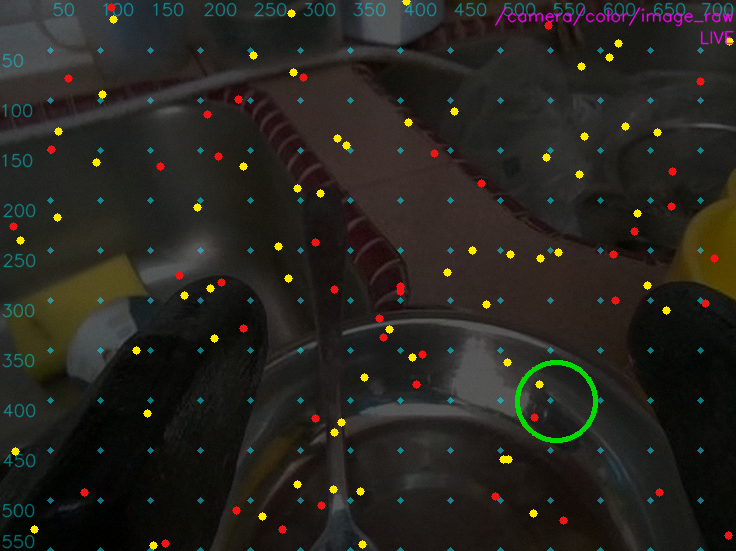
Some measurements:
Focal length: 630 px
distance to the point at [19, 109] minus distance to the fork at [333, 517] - 10.2 inches
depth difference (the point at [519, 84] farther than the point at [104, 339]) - 5.5 inches
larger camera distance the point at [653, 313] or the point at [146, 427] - The point at [653, 313]
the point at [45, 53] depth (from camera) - 18.8 inches
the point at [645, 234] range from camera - 19.7 inches
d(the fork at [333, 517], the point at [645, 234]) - 16.4 inches
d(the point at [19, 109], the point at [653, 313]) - 18.0 inches
